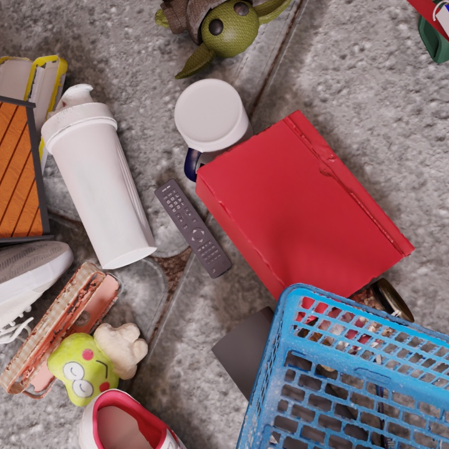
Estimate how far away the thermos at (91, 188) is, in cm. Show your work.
Edge pixels: (62, 94), (139, 260)
True span across the view: about 22.8 cm
Span in the image = sqrt((139 - 62)^2 + (260 - 94)^2) = 183 px
Focal length: about 570 px
Depth = focal length * true span / span in the image = 570 * 22.8 / 183 = 71.0 cm
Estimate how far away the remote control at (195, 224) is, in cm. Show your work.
Edge pixels: (162, 184), (223, 273)
True span across the view: about 13.4 cm
Span in the image = sqrt((223 - 162)^2 + (273 - 184)^2) = 108 px
Depth = focal length * true span / span in the image = 570 * 13.4 / 108 = 70.7 cm
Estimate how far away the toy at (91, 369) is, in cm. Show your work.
Edge pixels: (53, 376), (138, 328)
True span across the view: about 11.7 cm
Span in the image = sqrt((138 - 53)^2 + (376 - 328)^2) = 98 px
Depth = focal length * true span / span in the image = 570 * 11.7 / 98 = 68.1 cm
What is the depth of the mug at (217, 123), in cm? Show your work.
Edge pixels: (184, 172), (249, 119)
True span across the view: about 10.0 cm
Span in the image = sqrt((249 - 184)^2 + (172 - 119)^2) = 84 px
Depth = focal length * true span / span in the image = 570 * 10.0 / 84 = 67.9 cm
